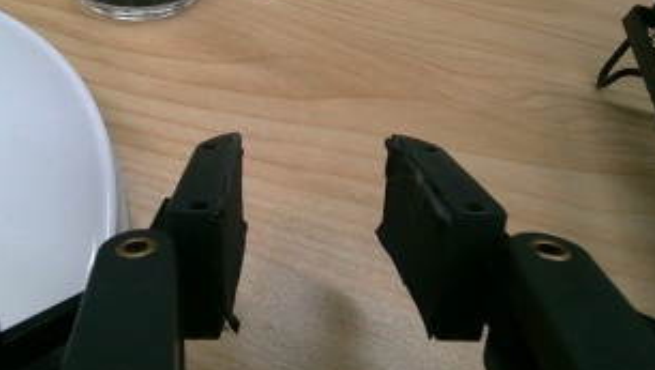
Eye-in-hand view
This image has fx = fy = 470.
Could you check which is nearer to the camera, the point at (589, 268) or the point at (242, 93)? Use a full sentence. Of the two, the point at (589, 268) and the point at (242, 93), the one nearest the camera is the point at (589, 268).
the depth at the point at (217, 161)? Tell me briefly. The point at (217, 161) is at a depth of 8.6 centimeters.
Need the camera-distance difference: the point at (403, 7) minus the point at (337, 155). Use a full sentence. The offset in depth of the point at (403, 7) relative to the point at (337, 155) is 6.1 centimeters.
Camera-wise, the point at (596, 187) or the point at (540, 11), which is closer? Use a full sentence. Between the point at (540, 11) and the point at (596, 187), the nearer to the camera turns out to be the point at (596, 187).
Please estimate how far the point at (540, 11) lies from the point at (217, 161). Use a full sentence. A string stretched from the point at (540, 11) to the point at (217, 161) would measure 20.7 centimeters.
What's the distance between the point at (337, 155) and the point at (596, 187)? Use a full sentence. The vector from the point at (337, 155) to the point at (596, 187) has a length of 8.8 centimeters.
